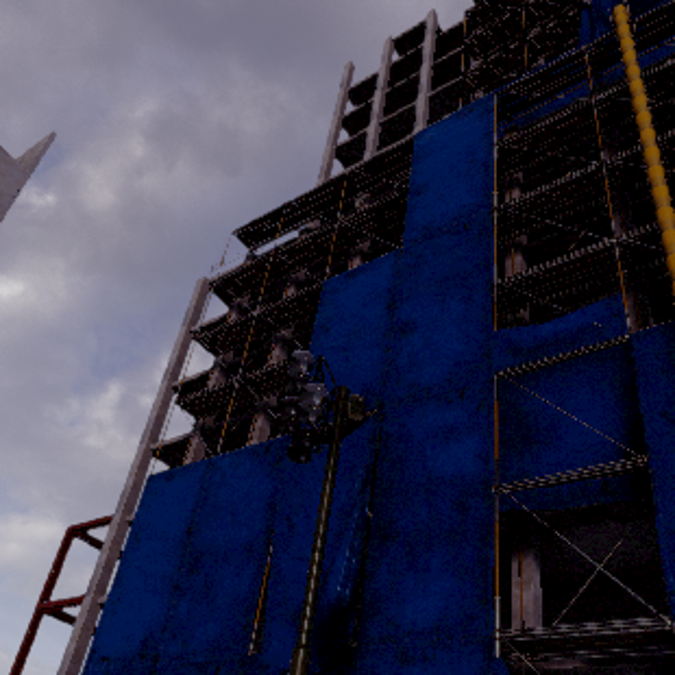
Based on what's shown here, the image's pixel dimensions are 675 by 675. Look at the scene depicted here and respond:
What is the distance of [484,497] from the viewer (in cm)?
1877

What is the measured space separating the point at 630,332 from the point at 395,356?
26.5 ft

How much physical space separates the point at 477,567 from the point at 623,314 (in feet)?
27.2

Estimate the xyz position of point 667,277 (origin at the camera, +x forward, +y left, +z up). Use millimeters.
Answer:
(22449, -10536, 1799)

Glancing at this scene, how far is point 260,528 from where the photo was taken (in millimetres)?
23312

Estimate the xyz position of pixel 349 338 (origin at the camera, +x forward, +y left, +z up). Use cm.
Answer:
(2699, -49, -17)

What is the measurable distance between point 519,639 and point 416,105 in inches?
1575

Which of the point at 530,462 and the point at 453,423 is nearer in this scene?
the point at 530,462

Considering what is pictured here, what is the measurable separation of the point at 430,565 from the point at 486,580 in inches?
70.3

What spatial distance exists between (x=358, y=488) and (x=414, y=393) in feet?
12.3

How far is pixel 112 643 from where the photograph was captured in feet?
79.2

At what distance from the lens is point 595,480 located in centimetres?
1781

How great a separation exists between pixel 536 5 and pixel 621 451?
35.4 metres

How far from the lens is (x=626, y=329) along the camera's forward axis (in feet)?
64.0

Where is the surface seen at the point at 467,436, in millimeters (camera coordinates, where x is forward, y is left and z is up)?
(20469, -3861, -3020)

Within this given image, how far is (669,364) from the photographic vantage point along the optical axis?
18014mm

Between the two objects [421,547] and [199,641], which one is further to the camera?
[199,641]

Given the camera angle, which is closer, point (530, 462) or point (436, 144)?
point (530, 462)

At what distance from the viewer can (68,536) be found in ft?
113

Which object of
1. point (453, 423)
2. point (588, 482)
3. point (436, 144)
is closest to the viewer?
point (588, 482)

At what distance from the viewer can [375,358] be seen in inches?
996

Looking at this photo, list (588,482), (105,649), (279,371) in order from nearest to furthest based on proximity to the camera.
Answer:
(588,482) < (105,649) < (279,371)

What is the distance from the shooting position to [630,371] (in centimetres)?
1911
